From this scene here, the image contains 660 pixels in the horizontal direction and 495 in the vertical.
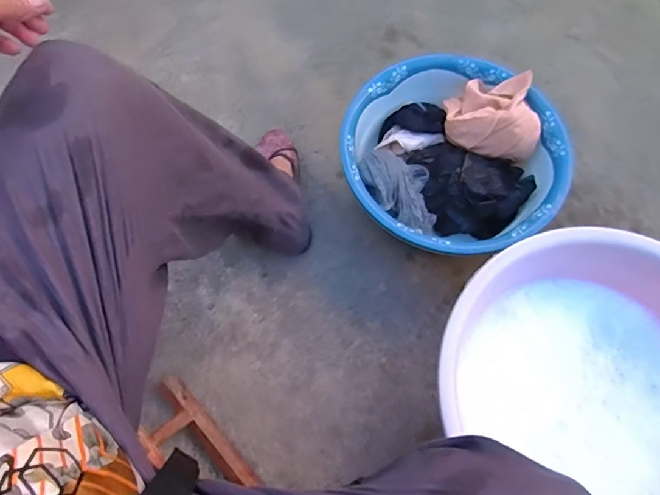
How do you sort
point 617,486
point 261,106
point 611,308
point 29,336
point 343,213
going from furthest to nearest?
point 261,106
point 343,213
point 611,308
point 617,486
point 29,336

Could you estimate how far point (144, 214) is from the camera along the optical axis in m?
0.48

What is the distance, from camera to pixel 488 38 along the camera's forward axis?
3.413 ft

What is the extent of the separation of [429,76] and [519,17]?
0.39 meters

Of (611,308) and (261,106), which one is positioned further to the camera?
(261,106)

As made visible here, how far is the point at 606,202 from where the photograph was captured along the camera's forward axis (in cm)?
88.5

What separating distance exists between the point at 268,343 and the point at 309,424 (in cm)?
14.9

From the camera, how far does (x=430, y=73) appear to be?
851mm

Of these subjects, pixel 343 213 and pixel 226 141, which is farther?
pixel 343 213

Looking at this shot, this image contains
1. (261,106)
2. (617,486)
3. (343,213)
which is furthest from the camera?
(261,106)

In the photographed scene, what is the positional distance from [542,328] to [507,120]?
0.35 m

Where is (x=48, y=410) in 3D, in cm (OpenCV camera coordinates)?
(-20.1, 11.6, 32.7)

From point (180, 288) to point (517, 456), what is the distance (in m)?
0.64

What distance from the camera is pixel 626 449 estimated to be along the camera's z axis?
0.67m

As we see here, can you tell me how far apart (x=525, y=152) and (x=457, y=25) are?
1.338 feet

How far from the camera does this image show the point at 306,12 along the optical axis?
3.444ft

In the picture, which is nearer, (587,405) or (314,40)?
(587,405)

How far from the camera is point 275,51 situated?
1.02 meters

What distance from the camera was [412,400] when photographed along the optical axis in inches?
30.10

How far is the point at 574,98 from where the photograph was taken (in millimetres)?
979

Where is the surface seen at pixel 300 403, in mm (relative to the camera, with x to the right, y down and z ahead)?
(-49, 260, 763)

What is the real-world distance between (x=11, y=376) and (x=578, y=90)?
1094mm

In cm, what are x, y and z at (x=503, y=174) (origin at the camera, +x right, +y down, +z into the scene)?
(31.0, -12.9, 81.6)
